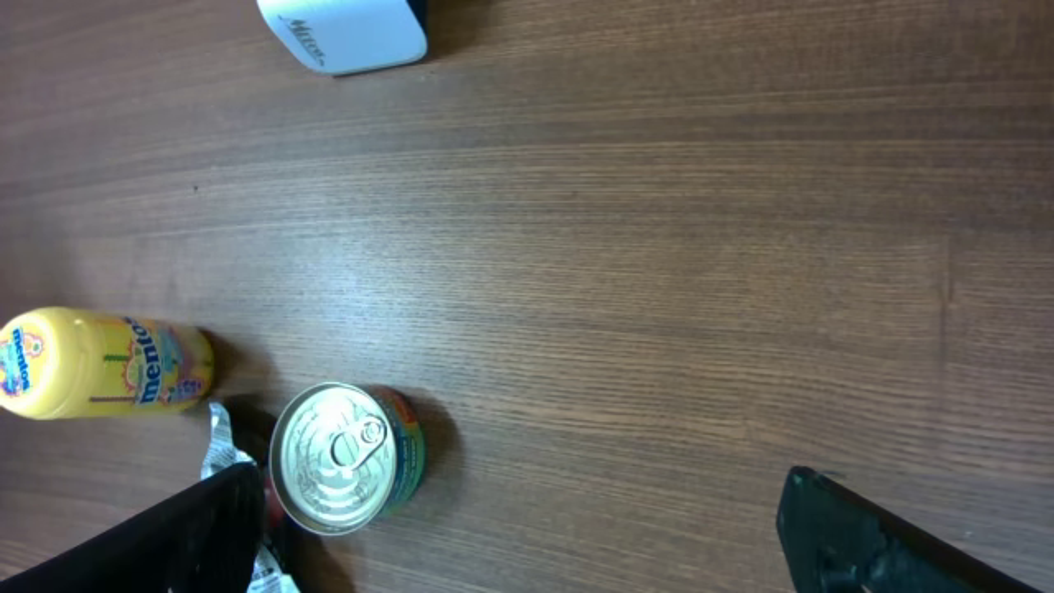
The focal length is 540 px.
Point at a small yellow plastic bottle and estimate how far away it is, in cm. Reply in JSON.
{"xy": [89, 363], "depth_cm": 26.2}
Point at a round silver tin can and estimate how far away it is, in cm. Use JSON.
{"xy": [346, 463], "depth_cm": 26.6}
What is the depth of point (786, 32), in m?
0.27
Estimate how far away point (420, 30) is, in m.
0.30
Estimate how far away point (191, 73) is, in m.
0.39
